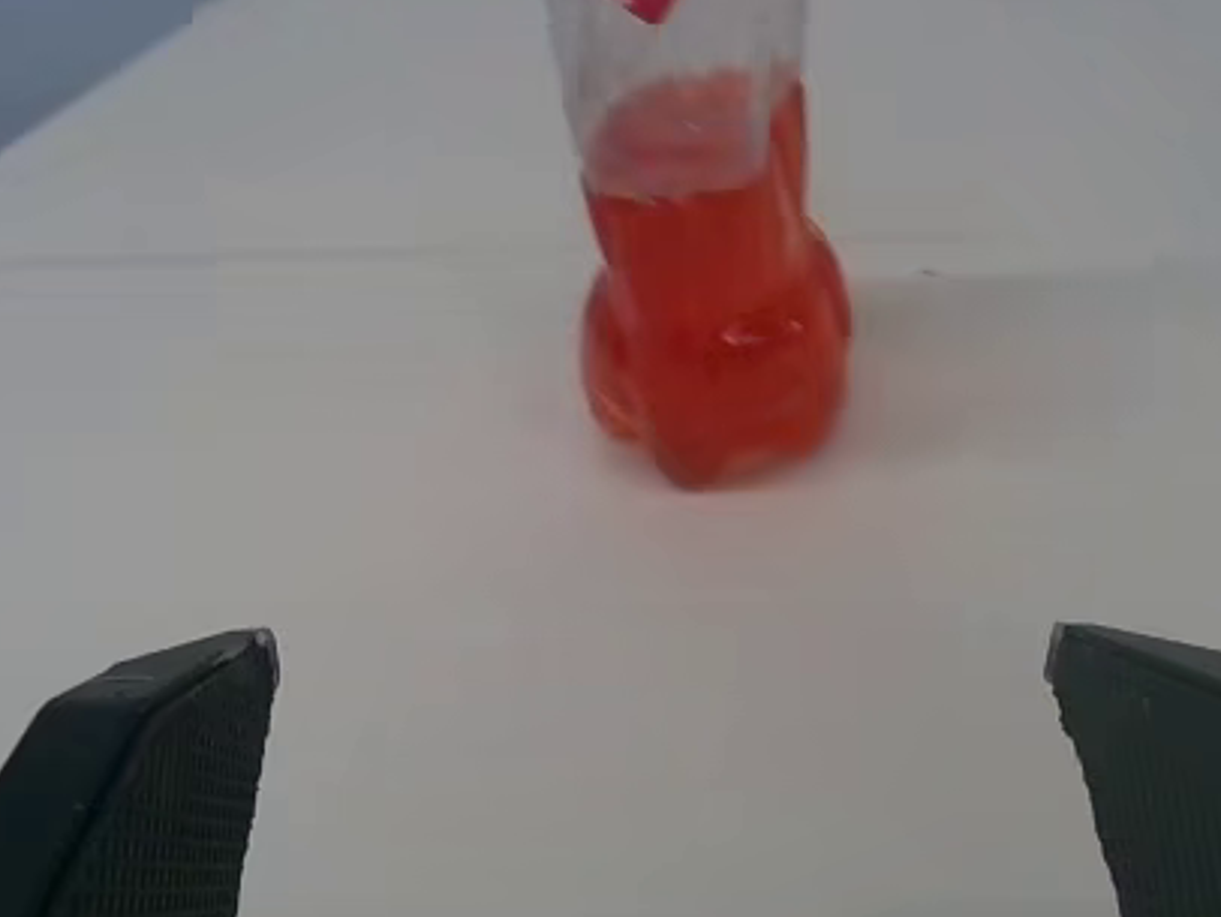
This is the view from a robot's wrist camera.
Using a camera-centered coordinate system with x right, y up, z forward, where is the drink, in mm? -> (27, 48, 228)
